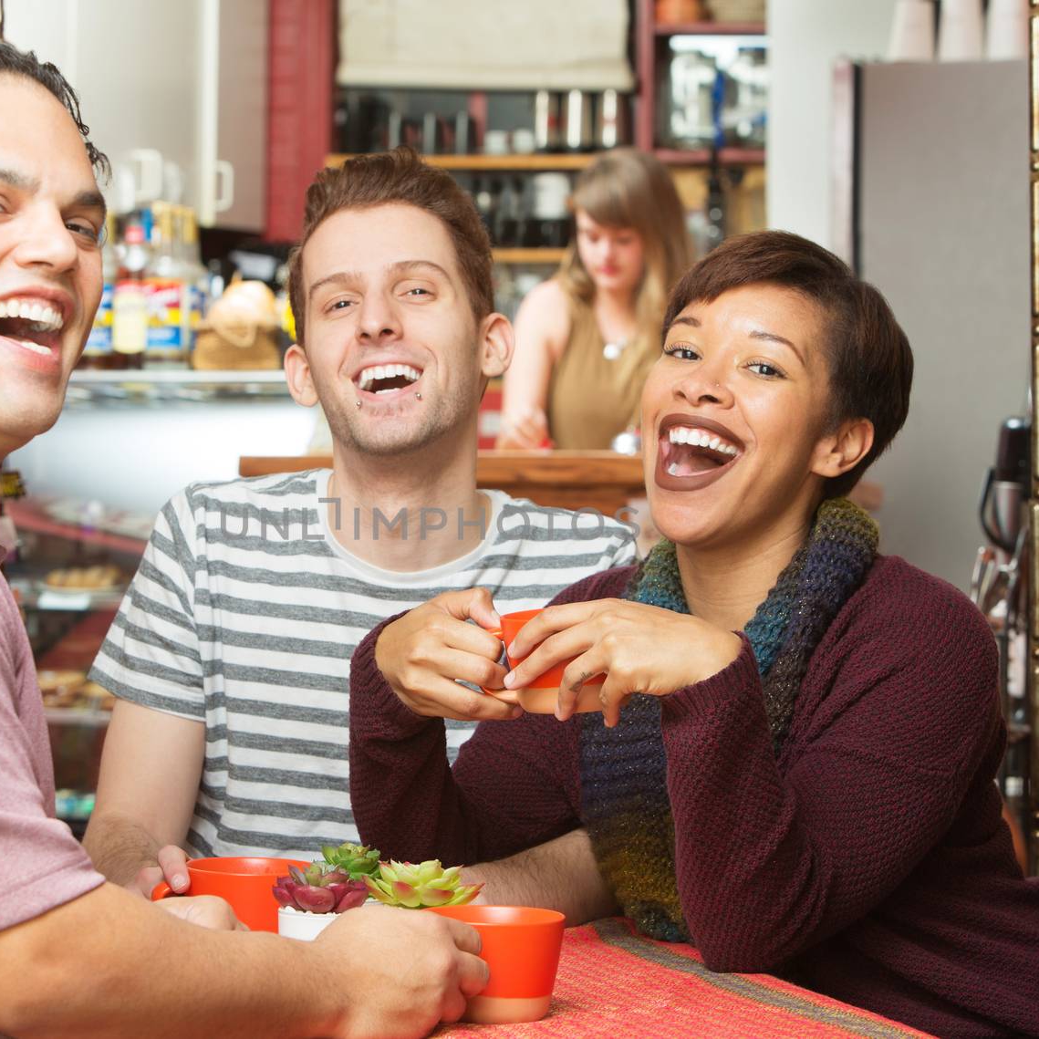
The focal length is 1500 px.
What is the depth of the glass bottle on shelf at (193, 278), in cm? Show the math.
Edges: (176, 209), (192, 347)
Real span ~ 37.6 cm
Span in pixels = sqrt((192 - 176)**2 + (347 - 209)**2) = 139 px
Depth = focal length * real span / span in pixels = 1500 * 37.6 / 139 = 405.8 cm
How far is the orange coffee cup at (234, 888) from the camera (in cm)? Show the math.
Edges: (152, 898), (309, 862)
Real span ~ 13.2 cm
Span in pixels = sqrt((309 - 152)**2 + (898 - 862)**2) = 161 px
Depth = focal length * real span / span in pixels = 1500 * 13.2 / 161 = 123.0 cm
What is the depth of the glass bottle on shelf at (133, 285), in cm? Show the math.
Edges: (134, 221), (128, 366)
Real span ~ 36.1 cm
Span in pixels = sqrt((134 - 128)**2 + (366 - 221)**2) = 145 px
Depth = focal length * real span / span in pixels = 1500 * 36.1 / 145 = 373.4 cm
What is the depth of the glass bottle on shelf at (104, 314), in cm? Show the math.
Edges: (111, 214), (82, 369)
Real span ~ 39.4 cm
Span in pixels = sqrt((111 - 82)**2 + (369 - 214)**2) = 158 px
Depth = focal length * real span / span in pixels = 1500 * 39.4 / 158 = 374.1 cm
